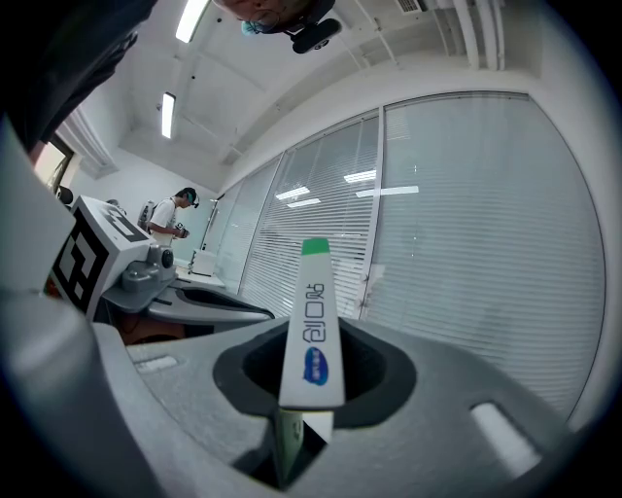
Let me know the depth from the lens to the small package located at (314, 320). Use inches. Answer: about 2.7 in
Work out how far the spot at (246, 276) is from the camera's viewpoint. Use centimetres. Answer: about 117.9 cm
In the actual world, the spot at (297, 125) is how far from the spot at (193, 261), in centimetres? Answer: about 193.3 cm
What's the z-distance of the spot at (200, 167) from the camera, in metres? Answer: about 2.597 m
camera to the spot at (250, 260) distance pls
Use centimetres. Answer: about 120.7 cm
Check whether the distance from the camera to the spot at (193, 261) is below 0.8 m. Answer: no
